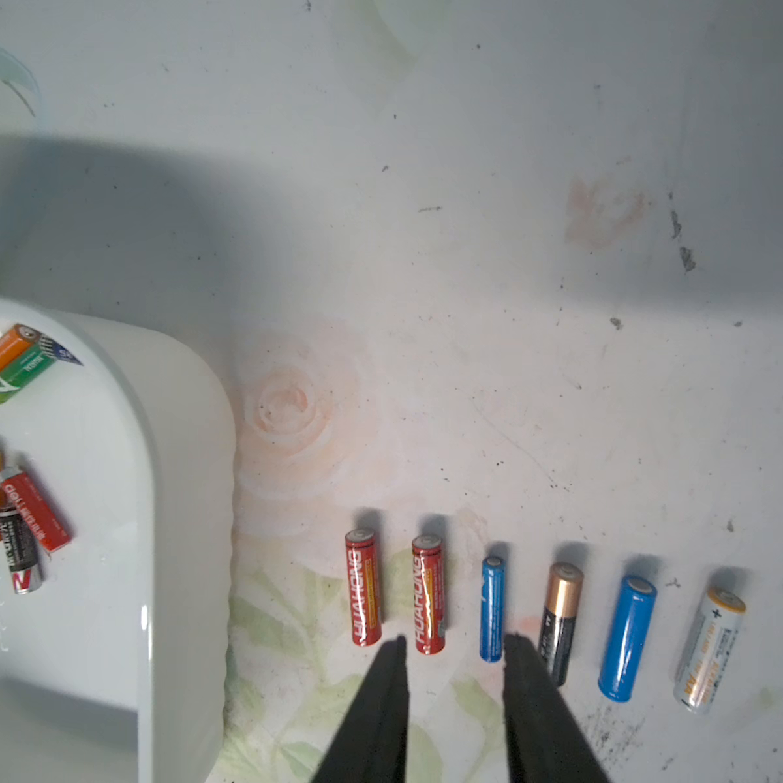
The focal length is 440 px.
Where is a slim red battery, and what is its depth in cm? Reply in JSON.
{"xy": [18, 487], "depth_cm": 21.0}
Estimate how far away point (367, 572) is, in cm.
19.3
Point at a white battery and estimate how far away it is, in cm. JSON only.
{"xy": [719, 621], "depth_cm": 17.6}
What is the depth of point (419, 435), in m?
0.191
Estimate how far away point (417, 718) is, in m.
0.216
